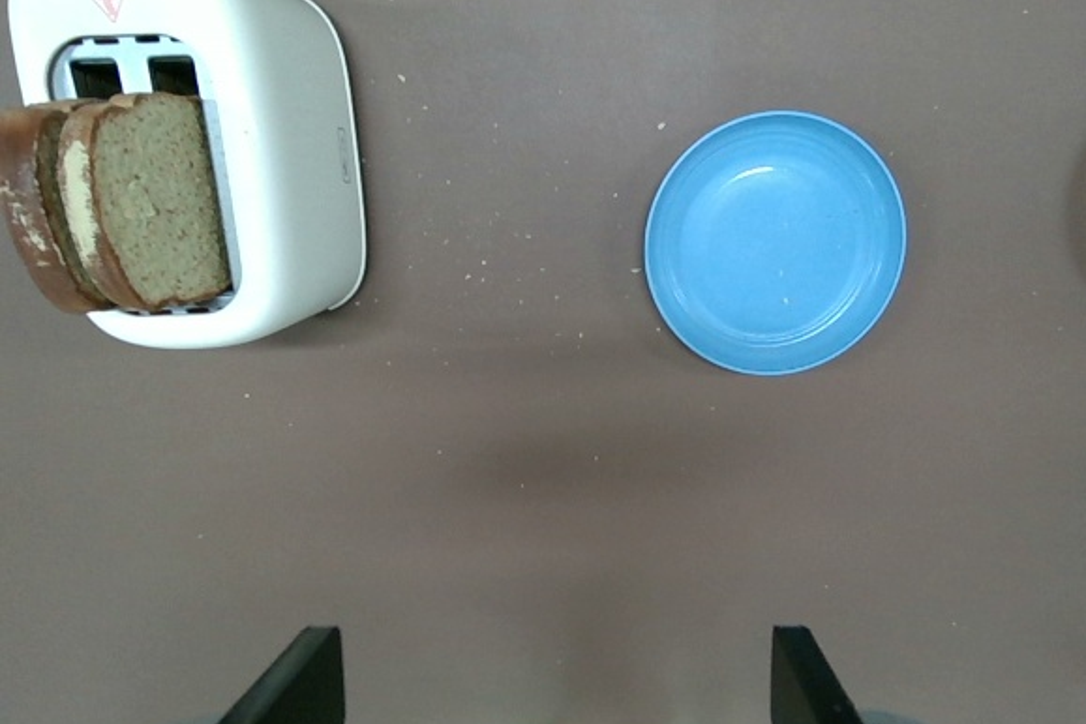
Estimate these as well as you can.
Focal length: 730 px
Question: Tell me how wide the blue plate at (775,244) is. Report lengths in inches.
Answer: 7.9

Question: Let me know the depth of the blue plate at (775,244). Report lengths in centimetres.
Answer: 56.6

